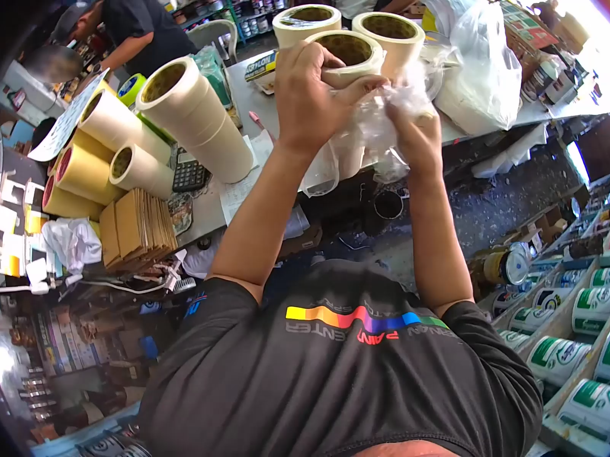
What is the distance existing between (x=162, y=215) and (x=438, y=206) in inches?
22.18

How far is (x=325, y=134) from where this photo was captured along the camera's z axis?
0.233 meters

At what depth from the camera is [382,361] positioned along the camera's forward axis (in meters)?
0.192

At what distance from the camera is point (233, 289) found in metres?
0.291

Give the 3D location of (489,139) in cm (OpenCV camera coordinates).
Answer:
(76.2, -38.8, 69.9)

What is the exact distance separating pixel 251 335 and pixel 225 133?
348mm

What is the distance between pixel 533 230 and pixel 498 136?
33.71 inches

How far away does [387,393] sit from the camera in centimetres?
15.2

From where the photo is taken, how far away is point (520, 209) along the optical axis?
1.277 meters

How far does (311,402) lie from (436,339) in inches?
6.20

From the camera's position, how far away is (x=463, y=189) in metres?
1.384

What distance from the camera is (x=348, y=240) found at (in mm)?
1427

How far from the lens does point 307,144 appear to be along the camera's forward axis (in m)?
0.242

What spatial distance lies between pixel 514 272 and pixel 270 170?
109.6cm

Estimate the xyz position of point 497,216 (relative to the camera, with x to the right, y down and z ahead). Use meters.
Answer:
(1.486, -0.115, 1.359)

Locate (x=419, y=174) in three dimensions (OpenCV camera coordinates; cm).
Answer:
(13.7, -6.7, 25.2)

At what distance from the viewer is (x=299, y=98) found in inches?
7.89
